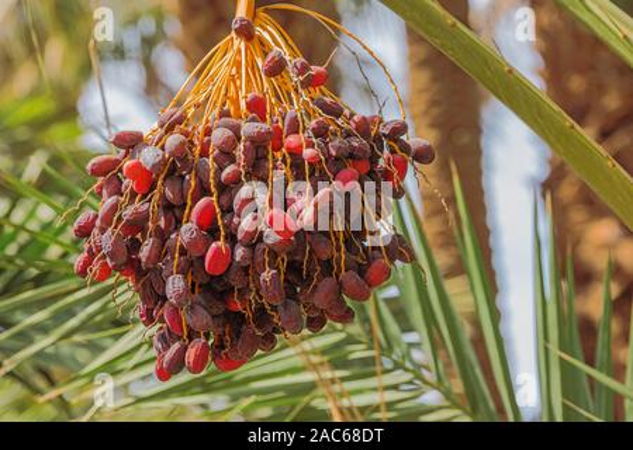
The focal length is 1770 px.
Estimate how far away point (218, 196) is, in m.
1.965
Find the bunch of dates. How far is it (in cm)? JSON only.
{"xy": [239, 225], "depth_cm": 192.7}
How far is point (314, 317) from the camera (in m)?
2.072
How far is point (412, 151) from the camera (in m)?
2.092
